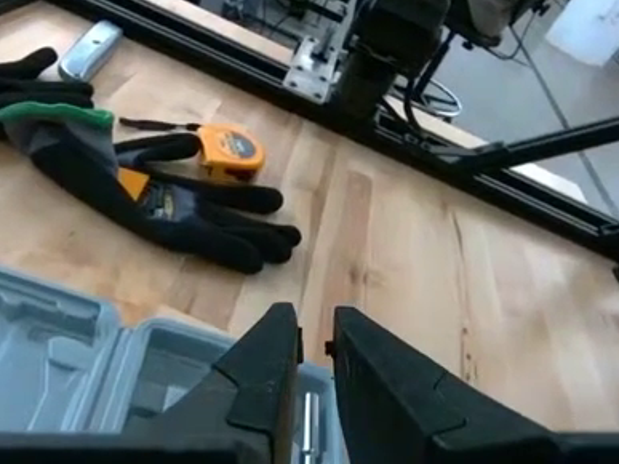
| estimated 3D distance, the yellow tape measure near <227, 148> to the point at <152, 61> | 17.4 cm |
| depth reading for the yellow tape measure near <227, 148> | 44.4 cm |
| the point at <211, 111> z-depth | 51.4 cm |
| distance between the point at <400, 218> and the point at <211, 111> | 21.4 cm |
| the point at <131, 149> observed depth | 39.8 cm |
